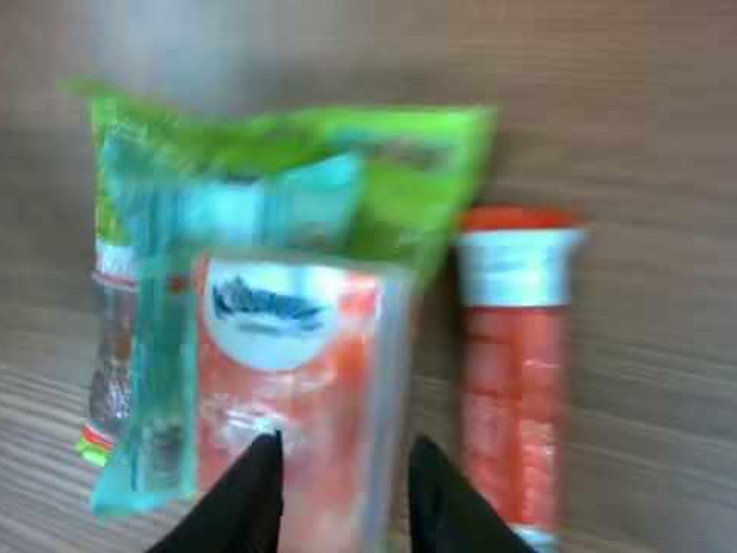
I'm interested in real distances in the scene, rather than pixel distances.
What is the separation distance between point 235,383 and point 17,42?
0.20 m

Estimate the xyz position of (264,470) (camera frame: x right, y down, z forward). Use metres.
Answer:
(-0.017, 0.031, 0.079)

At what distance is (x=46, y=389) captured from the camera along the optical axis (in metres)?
0.24

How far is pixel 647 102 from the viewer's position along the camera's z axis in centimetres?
15.4

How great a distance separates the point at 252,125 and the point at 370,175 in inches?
1.61

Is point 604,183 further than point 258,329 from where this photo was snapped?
Yes

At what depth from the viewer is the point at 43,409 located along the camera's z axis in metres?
0.24

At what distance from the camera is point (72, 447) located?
0.788 feet

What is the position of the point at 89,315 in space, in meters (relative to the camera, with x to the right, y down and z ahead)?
(-0.128, 0.018, 0.221)

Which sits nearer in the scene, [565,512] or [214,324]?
[214,324]

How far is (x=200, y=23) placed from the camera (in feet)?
0.60

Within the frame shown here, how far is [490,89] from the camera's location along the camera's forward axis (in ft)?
0.54

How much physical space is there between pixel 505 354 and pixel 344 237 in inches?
2.56

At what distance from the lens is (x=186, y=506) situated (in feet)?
0.74

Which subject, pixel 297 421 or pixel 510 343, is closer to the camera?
pixel 297 421

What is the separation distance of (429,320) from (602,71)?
97 mm

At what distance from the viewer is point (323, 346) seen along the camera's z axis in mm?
104
